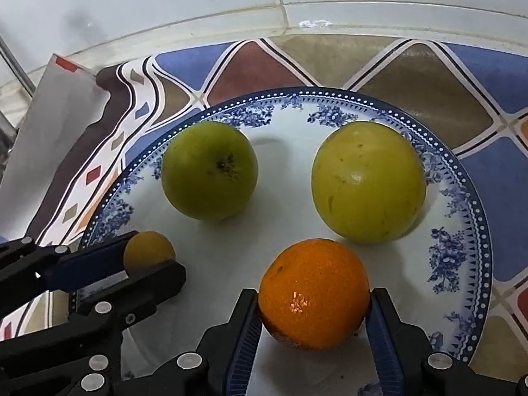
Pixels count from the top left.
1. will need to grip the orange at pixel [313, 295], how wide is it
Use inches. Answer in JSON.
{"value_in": 1.4}
